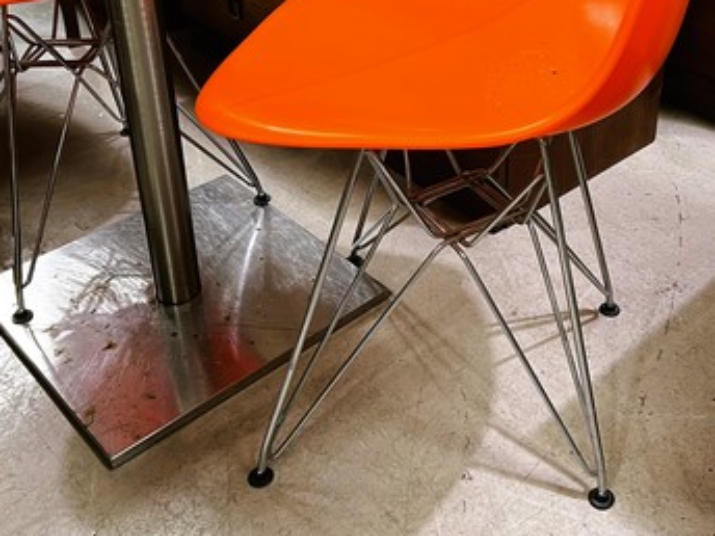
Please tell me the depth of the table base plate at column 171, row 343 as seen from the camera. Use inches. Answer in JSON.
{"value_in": 68.6}
